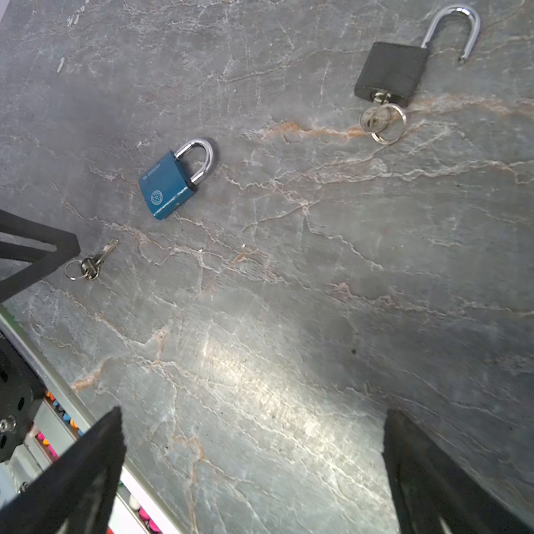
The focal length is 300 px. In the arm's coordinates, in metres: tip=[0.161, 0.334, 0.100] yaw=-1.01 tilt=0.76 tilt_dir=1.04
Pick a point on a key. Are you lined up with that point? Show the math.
Key: pixel (91, 264)
Spot straight below the gripper: (311, 377)
Offset right in the picture ~ -0.186 m
Offset up in the picture ~ 0.076 m
Picture right, in the arm's axes = (cos(yaw), sin(yaw)) = (cos(-1.01), sin(-1.01)) = (0.532, -0.847)
Picture up, in the arm's axes = (-sin(yaw), cos(yaw)) = (0.847, 0.532)
Move = offset right * picture right + offset up * picture up = -0.186 * (0.532, -0.847) + 0.076 * (0.847, 0.532) = (-0.035, 0.198) m
Goal = tip + move = (0.161, 0.334) + (-0.035, 0.198) = (0.126, 0.532) m
Distance to move = sqrt((-0.035)**2 + 0.198**2) = 0.201 m
Lined up (within 0.02 m)? 0.201 >= 0.02, so no
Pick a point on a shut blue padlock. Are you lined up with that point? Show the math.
Shut blue padlock: pixel (175, 185)
Spot straight below the gripper: (311, 377)
Offset right in the picture ~ -0.091 m
Offset up in the picture ~ 0.121 m
Picture right, in the arm's axes = (cos(yaw), sin(yaw)) = (cos(-1.01), sin(-1.01)) = (0.532, -0.847)
Picture up, in the arm's axes = (-sin(yaw), cos(yaw)) = (0.847, 0.532)
Move = offset right * picture right + offset up * picture up = -0.091 * (0.532, -0.847) + 0.121 * (0.847, 0.532) = (0.054, 0.141) m
Goal = tip + move = (0.161, 0.334) + (0.054, 0.141) = (0.215, 0.475) m
Distance to move = sqrt(0.054**2 + 0.141**2) = 0.151 m
Lined up (within 0.02 m)? 0.151 >= 0.02, so no
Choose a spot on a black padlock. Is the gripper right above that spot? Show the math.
Black padlock: pixel (392, 76)
Spot straight below the gripper: (311, 377)
Offset right in the picture ~ 0.055 m
Offset up in the picture ~ 0.158 m
Picture right, in the arm's axes = (cos(yaw), sin(yaw)) = (cos(-1.01), sin(-1.01)) = (0.532, -0.847)
Picture up, in the arm's axes = (-sin(yaw), cos(yaw)) = (0.847, 0.532)
Move = offset right * picture right + offset up * picture up = 0.055 * (0.532, -0.847) + 0.158 * (0.847, 0.532) = (0.163, 0.037) m
Goal = tip + move = (0.161, 0.334) + (0.163, 0.037) = (0.324, 0.371) m
Distance to move = sqrt(0.163**2 + 0.037**2) = 0.167 m
Lined up (within 0.02 m)? 0.167 >= 0.02, so no
